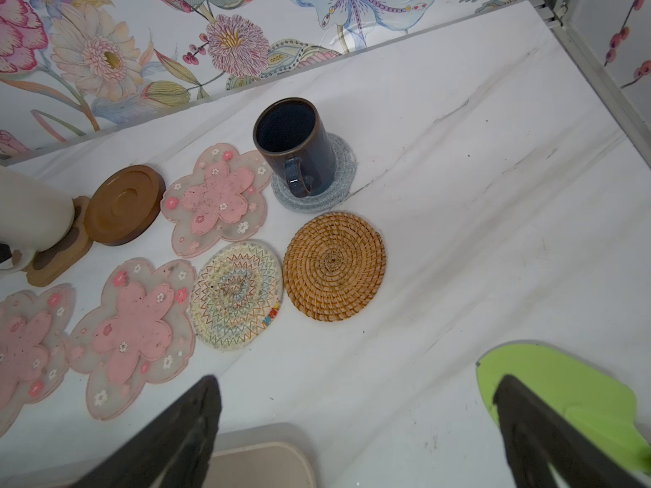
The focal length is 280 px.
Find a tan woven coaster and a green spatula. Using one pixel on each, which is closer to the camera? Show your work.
Tan woven coaster: at (333, 275), depth ≈ 27.8 cm
Green spatula: at (594, 402), depth ≈ 19.6 cm
Compare the depths: 19.6 < 27.8
Closer to the camera: green spatula
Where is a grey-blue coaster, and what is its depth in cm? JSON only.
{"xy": [322, 201], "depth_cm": 31.3}
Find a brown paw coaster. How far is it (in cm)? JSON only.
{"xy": [58, 258], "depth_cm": 35.8}
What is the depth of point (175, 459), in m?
0.074
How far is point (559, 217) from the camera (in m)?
0.261
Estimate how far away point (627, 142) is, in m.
0.274
